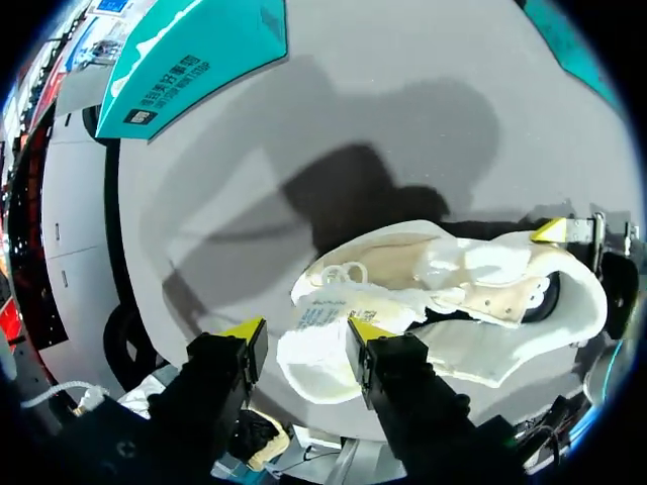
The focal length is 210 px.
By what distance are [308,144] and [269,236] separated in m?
0.11

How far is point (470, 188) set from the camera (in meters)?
0.16

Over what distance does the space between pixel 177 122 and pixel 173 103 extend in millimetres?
54

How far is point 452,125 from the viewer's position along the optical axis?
0.15 m

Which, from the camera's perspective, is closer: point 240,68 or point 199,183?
point 240,68

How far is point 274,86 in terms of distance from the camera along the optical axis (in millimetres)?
204

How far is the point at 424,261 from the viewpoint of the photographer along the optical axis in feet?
0.53

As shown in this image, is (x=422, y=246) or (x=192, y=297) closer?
(x=422, y=246)

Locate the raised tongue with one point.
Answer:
[324,312]

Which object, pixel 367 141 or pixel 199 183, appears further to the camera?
pixel 199 183

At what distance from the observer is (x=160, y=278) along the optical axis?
0.38 meters

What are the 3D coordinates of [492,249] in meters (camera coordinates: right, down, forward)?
(0.149, 0.006, 0.136)

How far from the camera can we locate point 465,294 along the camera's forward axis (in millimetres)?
148

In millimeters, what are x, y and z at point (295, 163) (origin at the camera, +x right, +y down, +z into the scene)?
(-22, -83, 215)

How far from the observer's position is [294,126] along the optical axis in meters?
0.21

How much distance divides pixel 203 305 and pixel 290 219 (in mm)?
236

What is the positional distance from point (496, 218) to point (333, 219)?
0.17 m

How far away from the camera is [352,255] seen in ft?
0.61
